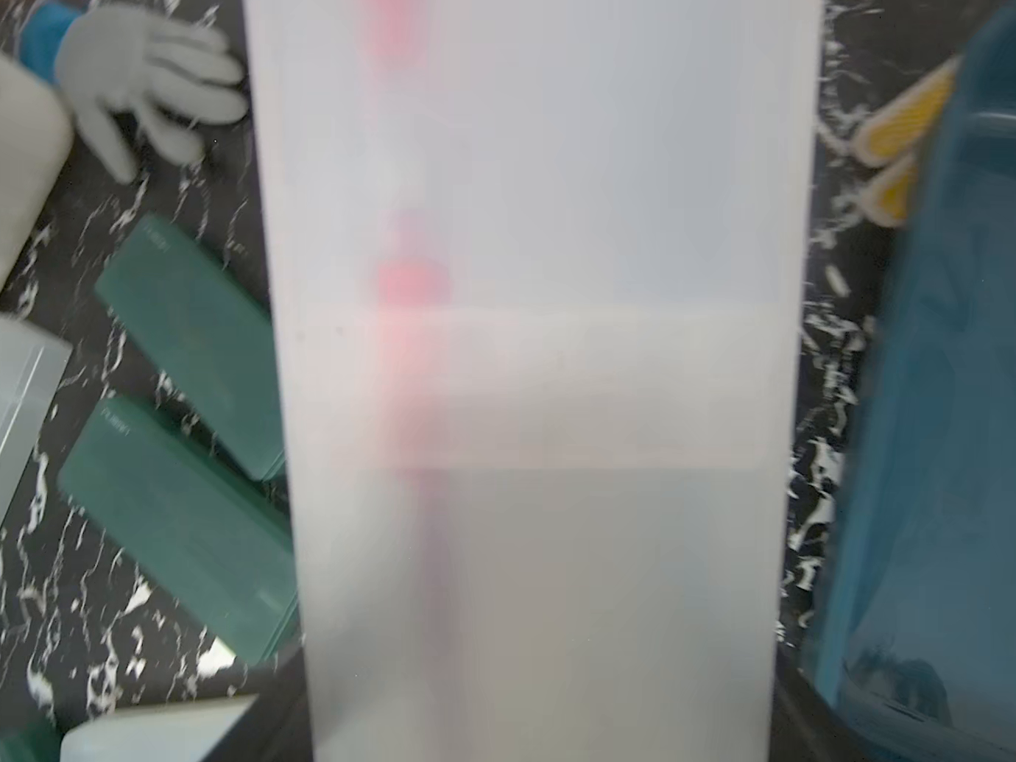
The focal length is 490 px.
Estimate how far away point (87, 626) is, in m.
0.348
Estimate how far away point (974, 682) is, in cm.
23.2
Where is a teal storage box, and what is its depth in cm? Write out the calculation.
Position in the image: (200, 327)
Edge pixels: (171, 379), (260, 305)
Size in the image = √((260 - 171)² + (379 - 305)²) = 116 px
Physical size ≈ 7.8 cm
Depth = focal length · physical size / size in the image = 490 · 7.8 / 116 = 32.9 cm
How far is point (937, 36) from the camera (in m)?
0.294
